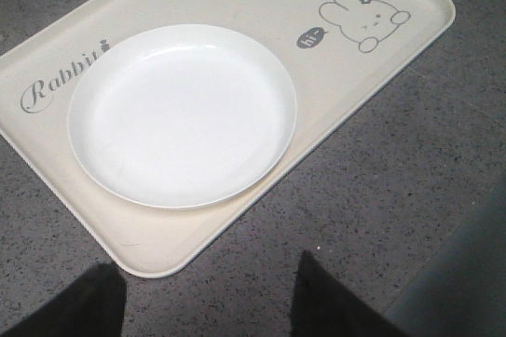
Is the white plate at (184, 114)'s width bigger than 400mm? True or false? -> false
